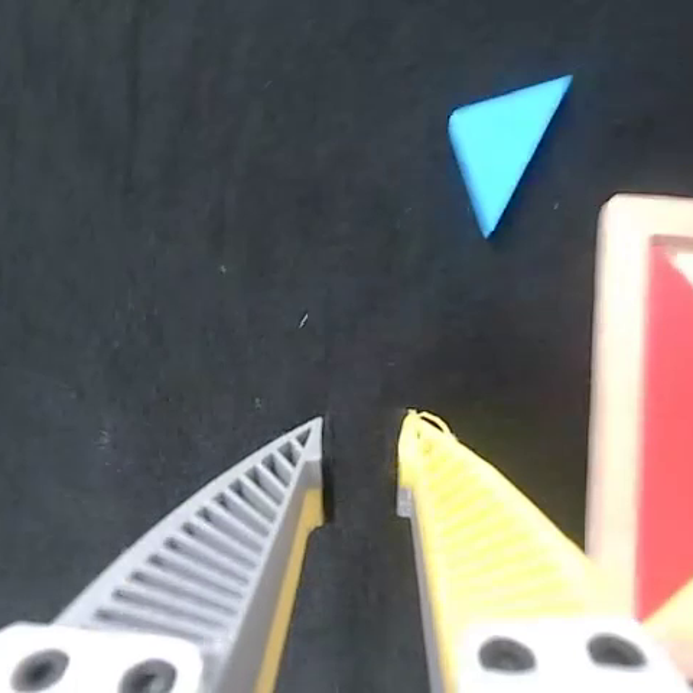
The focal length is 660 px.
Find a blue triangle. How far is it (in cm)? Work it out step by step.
Location: (508, 145)
Edges: (449, 115), (531, 158)
Size in the image = sqrt((531 - 449)^2 + (158 - 115)^2) = 93 px
Actual size: about 2.5 cm
Depth = focal length * actual size / size in the image = 660 * 2.5 / 93 = 17.7 cm
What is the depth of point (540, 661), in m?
0.071
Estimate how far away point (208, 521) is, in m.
0.102
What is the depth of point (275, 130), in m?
0.190
